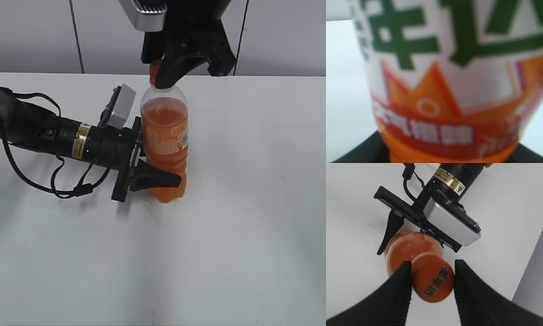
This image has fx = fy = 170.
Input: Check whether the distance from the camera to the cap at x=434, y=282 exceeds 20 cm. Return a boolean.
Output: False
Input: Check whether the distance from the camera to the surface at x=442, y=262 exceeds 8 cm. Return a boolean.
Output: True
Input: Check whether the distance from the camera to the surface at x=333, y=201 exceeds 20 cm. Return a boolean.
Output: True
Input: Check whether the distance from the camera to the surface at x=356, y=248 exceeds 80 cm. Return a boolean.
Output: False
